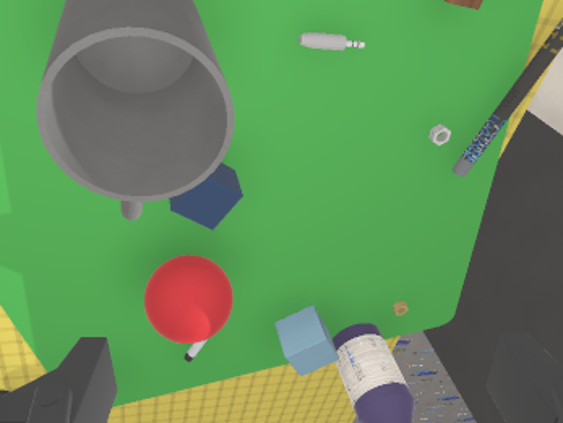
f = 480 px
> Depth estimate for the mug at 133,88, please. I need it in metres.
Approximately 0.283 metres
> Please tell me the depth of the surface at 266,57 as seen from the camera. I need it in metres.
Approximately 0.297 metres
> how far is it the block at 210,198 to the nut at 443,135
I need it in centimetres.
Approximately 18.3 centimetres
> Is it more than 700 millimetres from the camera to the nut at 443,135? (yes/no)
No
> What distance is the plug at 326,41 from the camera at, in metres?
Approximately 0.291 metres
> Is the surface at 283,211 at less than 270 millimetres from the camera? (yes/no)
No
